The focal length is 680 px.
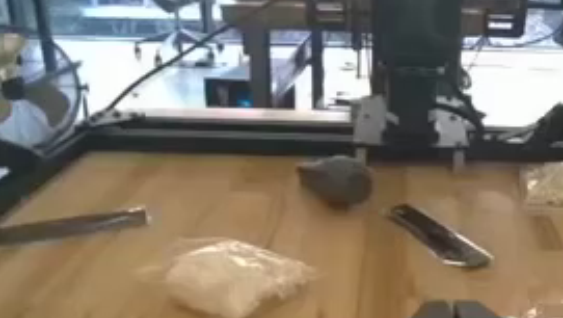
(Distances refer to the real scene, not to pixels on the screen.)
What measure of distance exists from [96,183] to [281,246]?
0.784 ft

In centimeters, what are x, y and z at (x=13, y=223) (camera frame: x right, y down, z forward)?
(-22.6, 5.8, 62.4)

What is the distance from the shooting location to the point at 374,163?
2.419 feet

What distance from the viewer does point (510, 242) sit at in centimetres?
54.0

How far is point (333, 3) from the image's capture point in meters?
0.59

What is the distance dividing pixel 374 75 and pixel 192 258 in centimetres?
34.3

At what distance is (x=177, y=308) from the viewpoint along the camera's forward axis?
1.555ft

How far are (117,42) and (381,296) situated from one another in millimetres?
4407

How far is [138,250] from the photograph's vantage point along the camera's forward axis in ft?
1.85

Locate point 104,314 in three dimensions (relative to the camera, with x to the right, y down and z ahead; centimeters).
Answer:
(-11.7, 10.6, 47.4)

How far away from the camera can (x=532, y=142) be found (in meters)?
0.71

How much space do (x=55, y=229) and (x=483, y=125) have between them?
442 millimetres

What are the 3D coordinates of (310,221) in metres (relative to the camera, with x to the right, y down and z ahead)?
(0.028, 0.056, 0.602)

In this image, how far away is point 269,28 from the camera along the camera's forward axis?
2.05 metres

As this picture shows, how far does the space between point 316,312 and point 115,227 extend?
0.23 metres

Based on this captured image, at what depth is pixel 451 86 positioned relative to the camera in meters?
0.72

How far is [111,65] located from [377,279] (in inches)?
160.16

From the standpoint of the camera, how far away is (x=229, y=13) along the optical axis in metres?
2.05
